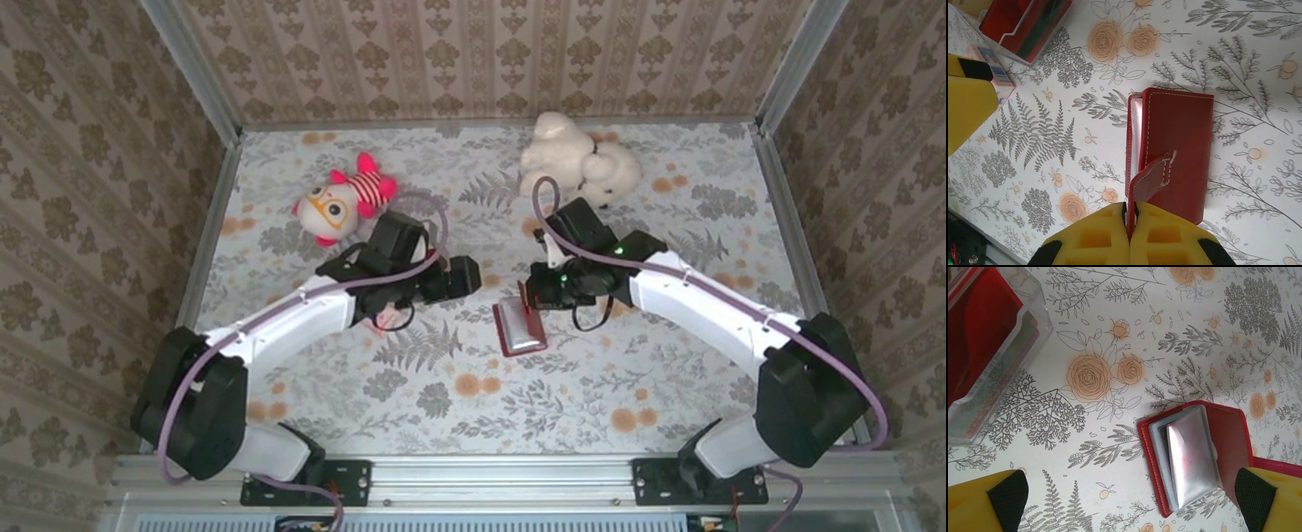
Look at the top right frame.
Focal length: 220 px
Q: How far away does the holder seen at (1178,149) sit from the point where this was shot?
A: 14.2 cm.
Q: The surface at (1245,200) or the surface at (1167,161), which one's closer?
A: The surface at (1167,161).
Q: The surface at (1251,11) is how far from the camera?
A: 16.4 cm.
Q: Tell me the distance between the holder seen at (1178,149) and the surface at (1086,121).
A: 12.5 cm.
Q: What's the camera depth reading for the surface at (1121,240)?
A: 6.2 cm.
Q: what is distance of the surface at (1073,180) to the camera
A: 25.4 cm.
